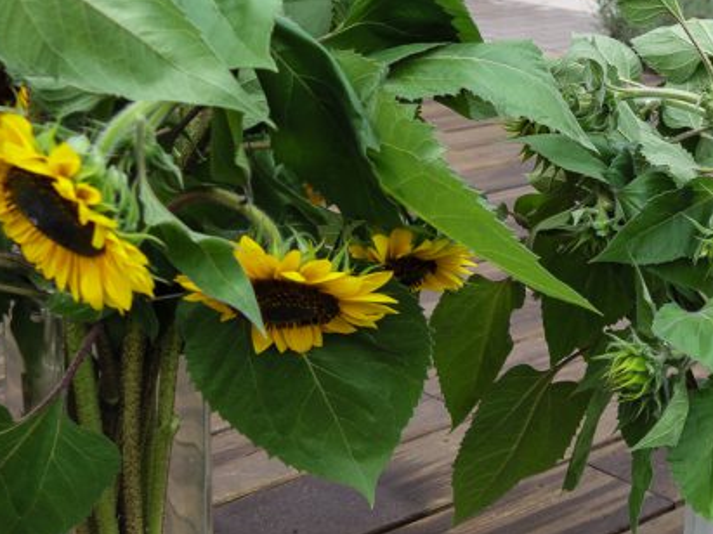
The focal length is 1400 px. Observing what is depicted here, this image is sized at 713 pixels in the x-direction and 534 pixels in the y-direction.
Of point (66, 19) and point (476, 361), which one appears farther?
point (476, 361)

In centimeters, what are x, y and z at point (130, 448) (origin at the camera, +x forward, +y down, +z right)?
(76, 9, -12)

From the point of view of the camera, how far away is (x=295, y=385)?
703 millimetres

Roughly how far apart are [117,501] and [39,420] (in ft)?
0.30

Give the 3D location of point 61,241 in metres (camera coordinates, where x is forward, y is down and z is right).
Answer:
(0.57, -0.01, -0.12)

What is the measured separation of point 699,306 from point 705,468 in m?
0.13

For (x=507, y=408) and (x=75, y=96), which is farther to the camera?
(x=507, y=408)

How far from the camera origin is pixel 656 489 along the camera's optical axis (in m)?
1.41

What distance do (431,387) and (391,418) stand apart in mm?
1074

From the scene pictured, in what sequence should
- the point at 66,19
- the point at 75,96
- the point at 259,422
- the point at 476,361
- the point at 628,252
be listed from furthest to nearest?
1. the point at 476,361
2. the point at 628,252
3. the point at 259,422
4. the point at 75,96
5. the point at 66,19

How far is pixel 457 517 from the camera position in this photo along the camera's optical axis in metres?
1.01

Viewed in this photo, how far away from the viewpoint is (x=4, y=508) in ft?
2.25

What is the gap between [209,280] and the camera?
555 millimetres

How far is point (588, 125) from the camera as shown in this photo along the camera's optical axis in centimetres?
85

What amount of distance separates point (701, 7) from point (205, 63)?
14.4ft

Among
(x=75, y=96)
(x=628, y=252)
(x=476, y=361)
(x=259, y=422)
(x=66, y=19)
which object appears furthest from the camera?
(x=476, y=361)

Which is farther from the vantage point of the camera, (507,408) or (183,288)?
(507,408)

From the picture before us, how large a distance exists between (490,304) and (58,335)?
336mm

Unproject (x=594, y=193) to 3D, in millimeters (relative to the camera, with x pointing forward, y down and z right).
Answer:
(878, -47, 150)

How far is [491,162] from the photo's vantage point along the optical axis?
2739 millimetres

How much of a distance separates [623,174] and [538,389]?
0.69 ft

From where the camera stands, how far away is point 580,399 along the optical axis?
100 centimetres

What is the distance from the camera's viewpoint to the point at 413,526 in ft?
4.35
